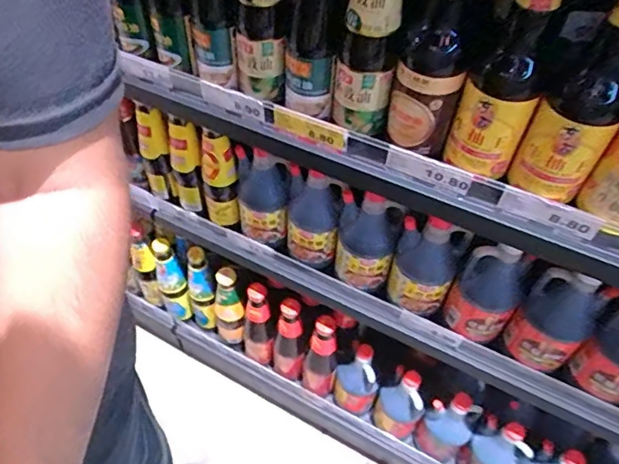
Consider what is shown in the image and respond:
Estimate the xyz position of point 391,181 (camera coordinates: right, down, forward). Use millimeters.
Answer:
(92, -58, 580)

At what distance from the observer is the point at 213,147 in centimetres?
72.9

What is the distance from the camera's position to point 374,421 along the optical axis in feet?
3.457

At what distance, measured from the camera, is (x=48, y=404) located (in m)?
0.253

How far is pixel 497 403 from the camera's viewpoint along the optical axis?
3.039 feet

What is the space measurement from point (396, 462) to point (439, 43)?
0.913 meters

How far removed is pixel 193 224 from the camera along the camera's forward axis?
0.879m

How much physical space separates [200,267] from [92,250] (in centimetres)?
77.2

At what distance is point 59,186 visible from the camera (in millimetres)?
239

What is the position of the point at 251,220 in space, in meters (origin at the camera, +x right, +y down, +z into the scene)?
(-0.094, -0.019, 0.807)

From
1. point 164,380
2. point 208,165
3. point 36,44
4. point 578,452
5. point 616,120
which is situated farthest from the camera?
point 164,380

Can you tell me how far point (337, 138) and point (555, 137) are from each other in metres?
0.219

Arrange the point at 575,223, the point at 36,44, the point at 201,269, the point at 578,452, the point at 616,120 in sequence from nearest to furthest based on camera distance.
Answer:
1. the point at 36,44
2. the point at 616,120
3. the point at 575,223
4. the point at 578,452
5. the point at 201,269

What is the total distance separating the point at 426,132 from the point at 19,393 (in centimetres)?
43.0

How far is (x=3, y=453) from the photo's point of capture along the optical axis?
273 mm

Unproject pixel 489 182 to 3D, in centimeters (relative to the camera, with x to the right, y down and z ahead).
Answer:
(18.2, -5.1, 52.7)

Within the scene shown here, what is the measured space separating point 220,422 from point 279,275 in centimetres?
55.4

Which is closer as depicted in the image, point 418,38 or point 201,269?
point 418,38

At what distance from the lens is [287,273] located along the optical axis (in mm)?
843

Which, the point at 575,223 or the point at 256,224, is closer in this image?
the point at 575,223

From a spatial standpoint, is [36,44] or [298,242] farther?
[298,242]

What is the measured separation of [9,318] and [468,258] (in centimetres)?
54.5

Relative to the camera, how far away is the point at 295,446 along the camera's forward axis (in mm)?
1188
